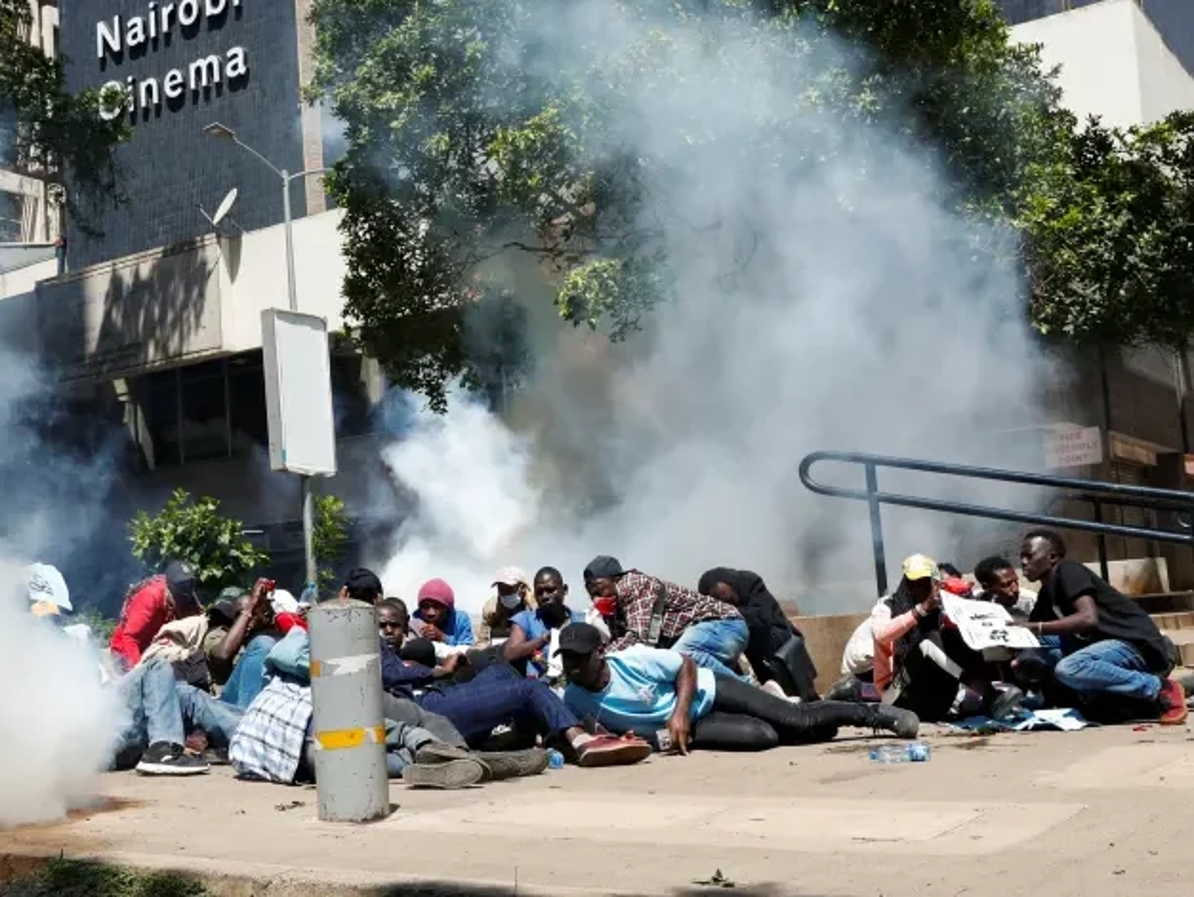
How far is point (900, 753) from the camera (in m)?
7.195
